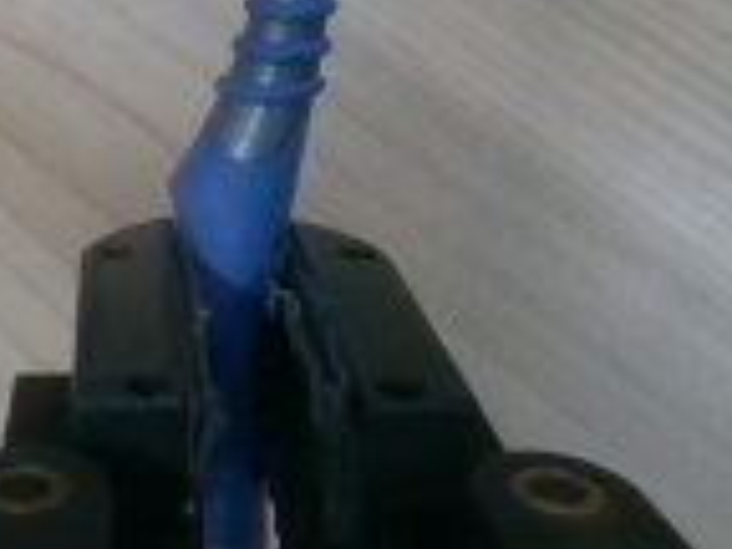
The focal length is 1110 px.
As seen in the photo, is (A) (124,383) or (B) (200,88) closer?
(A) (124,383)

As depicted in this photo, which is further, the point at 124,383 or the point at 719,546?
the point at 719,546

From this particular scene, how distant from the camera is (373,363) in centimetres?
8.3

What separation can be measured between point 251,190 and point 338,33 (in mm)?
96

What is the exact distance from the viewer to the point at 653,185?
7.51 inches

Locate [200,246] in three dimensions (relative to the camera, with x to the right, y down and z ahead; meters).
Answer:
(-0.015, -0.003, 0.099)

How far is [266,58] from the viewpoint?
0.304ft

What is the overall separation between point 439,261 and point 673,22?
0.182 ft

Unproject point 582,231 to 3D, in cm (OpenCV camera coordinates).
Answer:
(3.3, -0.7, 18.8)

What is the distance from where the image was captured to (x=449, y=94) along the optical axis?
18.8 centimetres

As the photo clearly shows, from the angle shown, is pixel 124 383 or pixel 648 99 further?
pixel 648 99

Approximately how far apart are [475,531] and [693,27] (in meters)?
0.142

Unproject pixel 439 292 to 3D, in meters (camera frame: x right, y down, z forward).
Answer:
(0.011, 0.003, 0.183)

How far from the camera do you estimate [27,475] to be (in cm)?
7.1

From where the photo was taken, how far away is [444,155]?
0.611 feet

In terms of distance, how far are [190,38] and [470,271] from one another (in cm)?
5.9

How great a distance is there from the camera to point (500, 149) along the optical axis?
0.188m

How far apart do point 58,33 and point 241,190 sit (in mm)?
98

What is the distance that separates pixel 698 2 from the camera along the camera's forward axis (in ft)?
0.645

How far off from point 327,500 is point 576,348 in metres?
0.110

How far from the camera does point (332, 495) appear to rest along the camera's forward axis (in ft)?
0.263
